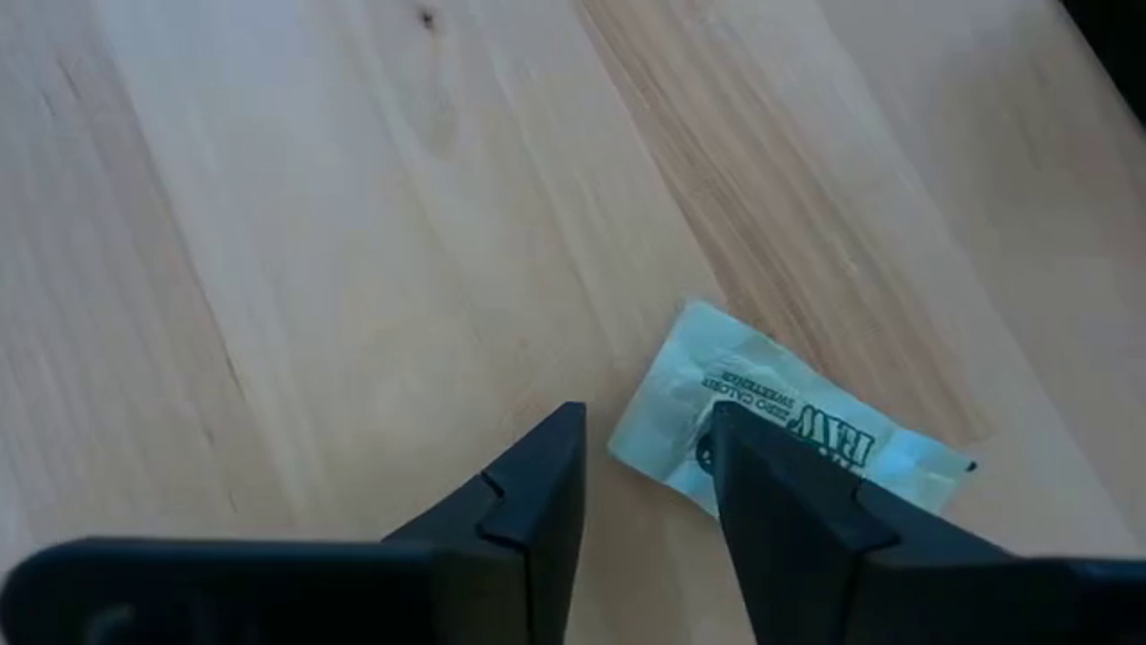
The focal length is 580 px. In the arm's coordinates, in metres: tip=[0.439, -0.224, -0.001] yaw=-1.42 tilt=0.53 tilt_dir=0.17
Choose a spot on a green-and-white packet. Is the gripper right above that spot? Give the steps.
Green-and-white packet: at (722, 364)
Where the gripper would land: (632, 430)
Offset right in the image ≈ 0.017 m
Offset up in the image ≈ 0.013 m
Image right, in the arm's axes = (cos(yaw), sin(yaw)) = (cos(-1.42), sin(-1.42)) = (0.150, -0.989)
Image up, in the arm's axes = (-sin(yaw), cos(yaw)) = (0.989, 0.150)
Move = offset right × image right + offset up × image up = 0.017 × (0.150, -0.989) + 0.013 × (0.989, 0.150) = (0.015, -0.015) m
Target = tip + move = (0.439, -0.224) + (0.015, -0.015) = (0.454, -0.239) m
Length of the move = √(0.015² + (-0.015)²) = 0.021 m
Lined up (within 0.02 m)? 0.021 ≥ 0.02, so no
